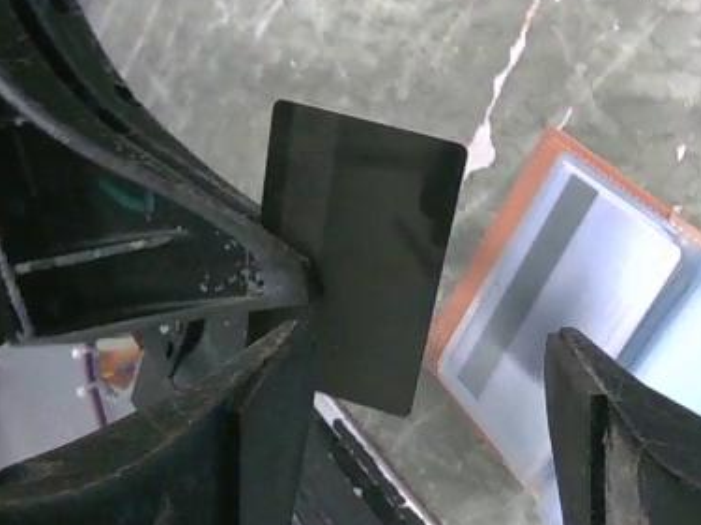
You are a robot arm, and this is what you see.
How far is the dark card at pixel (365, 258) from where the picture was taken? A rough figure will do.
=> Close to 8 in.
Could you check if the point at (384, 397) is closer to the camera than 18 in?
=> yes
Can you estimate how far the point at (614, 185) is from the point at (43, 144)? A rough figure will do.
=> I'd say 7 in.
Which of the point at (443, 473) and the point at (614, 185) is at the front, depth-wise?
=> That's the point at (614, 185).
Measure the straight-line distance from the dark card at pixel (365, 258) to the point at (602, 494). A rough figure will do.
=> Approximately 5 in.
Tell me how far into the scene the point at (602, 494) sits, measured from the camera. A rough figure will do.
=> About 4 in from the camera.
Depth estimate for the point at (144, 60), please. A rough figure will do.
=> Somewhere near 22 in.
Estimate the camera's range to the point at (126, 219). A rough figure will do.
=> I'd say 8 in.
